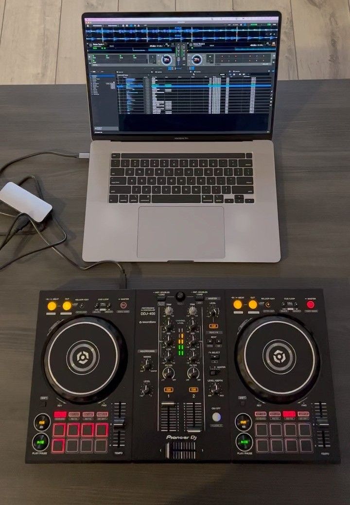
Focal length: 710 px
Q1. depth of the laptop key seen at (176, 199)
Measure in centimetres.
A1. 133.7 centimetres.

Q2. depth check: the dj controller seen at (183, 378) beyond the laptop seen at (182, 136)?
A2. No.

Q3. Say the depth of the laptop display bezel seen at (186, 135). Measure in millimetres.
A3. 1361 millimetres.

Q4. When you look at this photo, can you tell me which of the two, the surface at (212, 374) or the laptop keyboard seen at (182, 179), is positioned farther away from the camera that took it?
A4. The laptop keyboard seen at (182, 179).

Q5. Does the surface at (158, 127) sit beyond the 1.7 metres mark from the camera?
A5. No.

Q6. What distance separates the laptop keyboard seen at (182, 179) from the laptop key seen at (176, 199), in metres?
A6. 0.042 metres.

